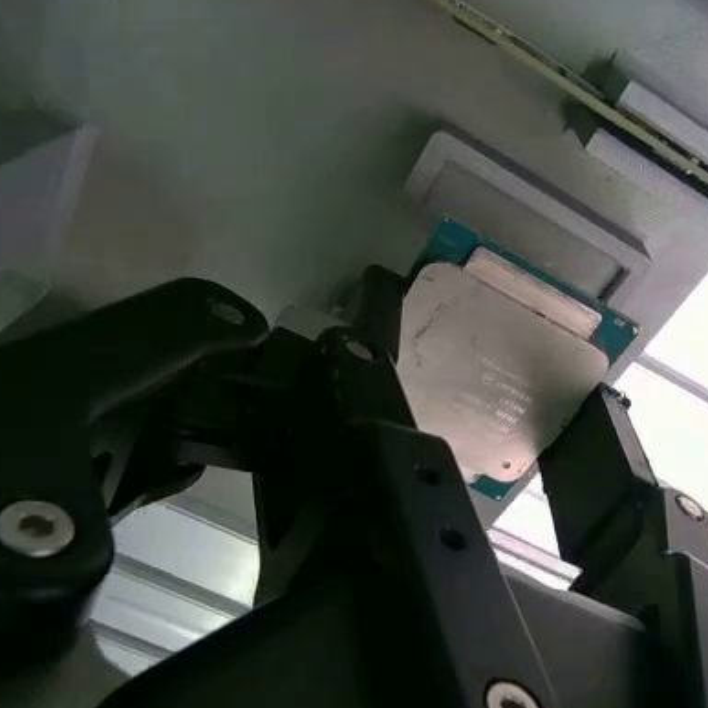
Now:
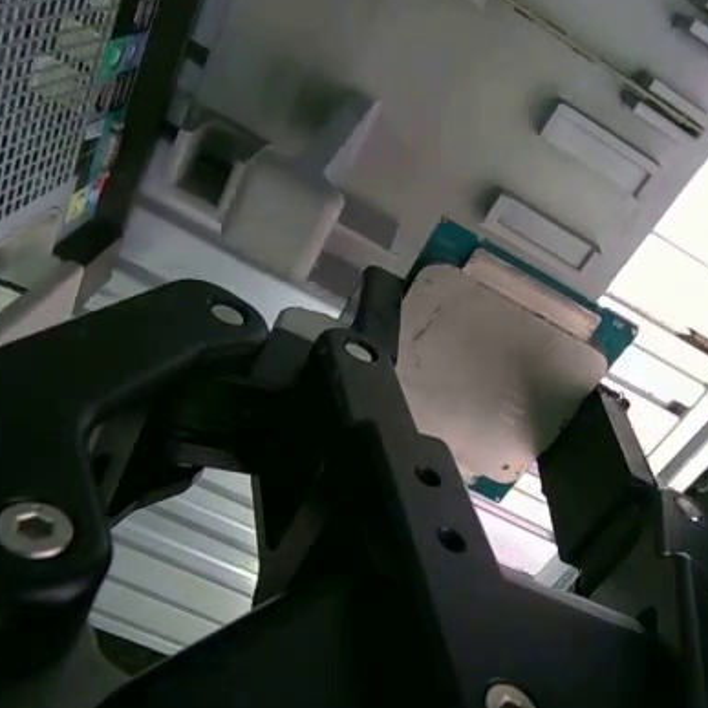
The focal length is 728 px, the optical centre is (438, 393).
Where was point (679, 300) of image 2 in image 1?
[682, 467]
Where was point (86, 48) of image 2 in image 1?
out of view
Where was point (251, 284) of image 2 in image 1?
out of view
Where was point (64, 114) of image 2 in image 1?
out of view
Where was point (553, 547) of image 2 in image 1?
out of view
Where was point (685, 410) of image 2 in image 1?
hidden
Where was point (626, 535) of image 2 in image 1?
on the gripper
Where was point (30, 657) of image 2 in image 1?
on the gripper
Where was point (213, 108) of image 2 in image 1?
out of view
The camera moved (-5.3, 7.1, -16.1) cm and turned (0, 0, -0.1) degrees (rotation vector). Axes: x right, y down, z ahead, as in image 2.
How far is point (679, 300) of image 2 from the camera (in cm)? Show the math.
Same point in image 1: (682, 467)
Lens distortion: small
Without the rotation = (682, 467) rotated by (0, 0, 0.1) degrees = (682, 467)
Disparity in y = 467 - 300 = 167 px
Pixels from centre = 467 - 393 = 74 px
Depth = (focal length * move down - pixels from centre * move ahead) / disparity = (728 * 7.1 - 74 * (-16.1)) / 167 = (5168.8 - (-1191.4)) / 167 = 6360.2 / 167 = 38.1 cm
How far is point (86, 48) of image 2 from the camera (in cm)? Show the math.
Same point in image 1: out of view, so can't triangulate
Depth by eye ≈ 25.8 cm
